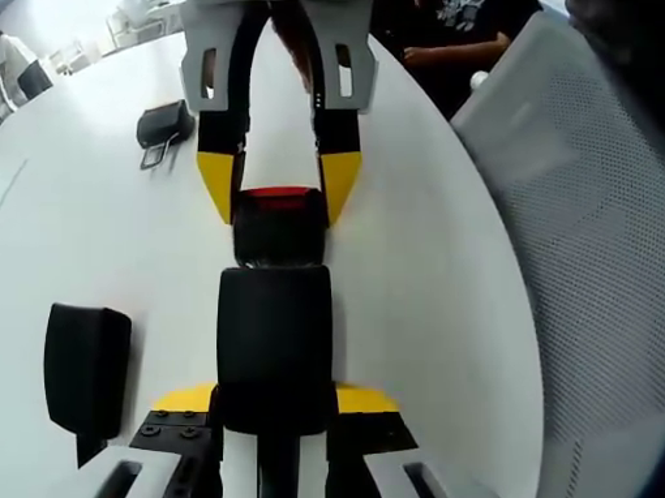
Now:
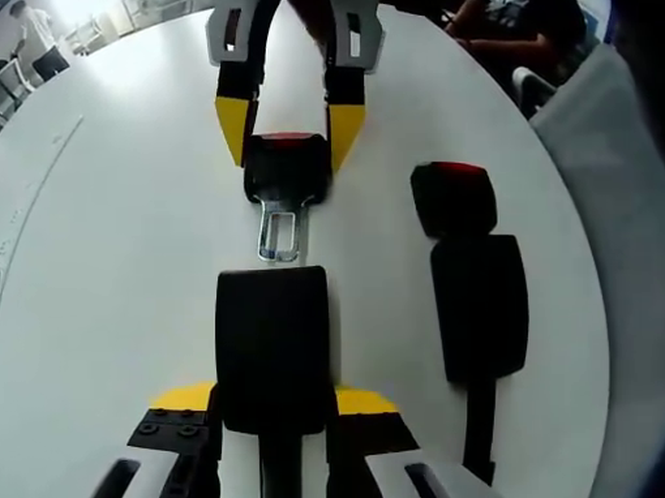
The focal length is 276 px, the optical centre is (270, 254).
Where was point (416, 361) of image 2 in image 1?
hidden
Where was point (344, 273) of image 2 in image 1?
[140, 312]
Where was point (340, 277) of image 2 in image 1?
[136, 315]
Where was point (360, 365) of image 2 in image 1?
[141, 395]
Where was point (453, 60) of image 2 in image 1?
hidden
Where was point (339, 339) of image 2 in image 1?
[127, 369]
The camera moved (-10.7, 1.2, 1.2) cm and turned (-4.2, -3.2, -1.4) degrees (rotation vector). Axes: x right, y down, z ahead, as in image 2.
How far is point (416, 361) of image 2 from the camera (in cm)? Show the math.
Same point in image 1: hidden, so can't triangulate
Depth by eye: about 11.6 cm
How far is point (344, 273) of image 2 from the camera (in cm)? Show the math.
Same point in image 1: (140, 312)
Lens distortion: too large to triangulate
Depth by eye: about 14.0 cm
